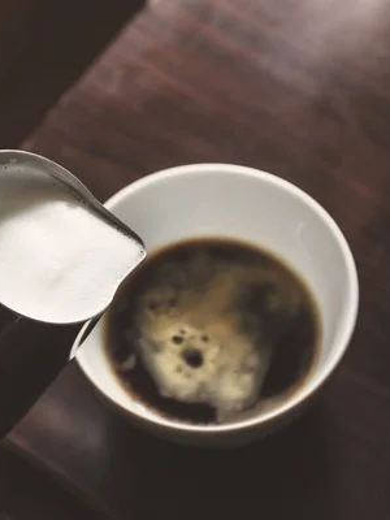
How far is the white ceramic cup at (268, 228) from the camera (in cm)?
47.5
